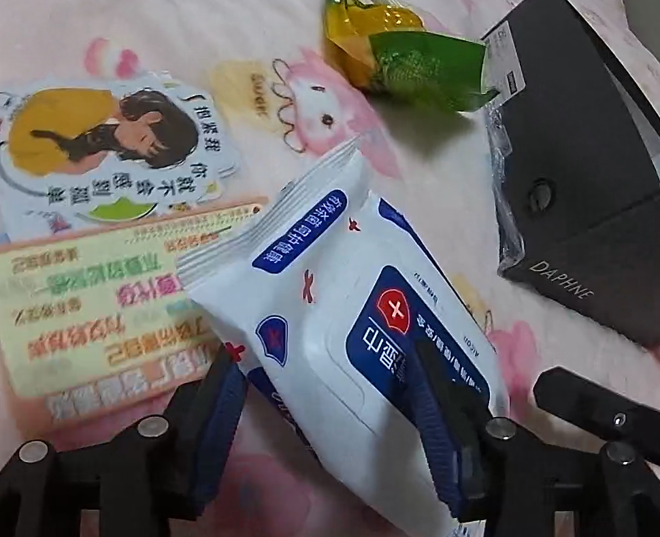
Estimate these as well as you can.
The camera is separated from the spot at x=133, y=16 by 14.7 centimeters.
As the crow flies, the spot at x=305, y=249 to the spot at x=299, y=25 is 15.6 centimeters.
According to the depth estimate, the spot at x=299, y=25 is 20.5 centimeters from the camera.
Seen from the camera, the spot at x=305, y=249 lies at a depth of 11.7 centimeters.
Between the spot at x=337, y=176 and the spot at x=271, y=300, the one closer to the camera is the spot at x=271, y=300.
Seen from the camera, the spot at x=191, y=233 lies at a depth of 13.3 centimeters.
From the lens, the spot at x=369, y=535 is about 13.4 centimeters away.
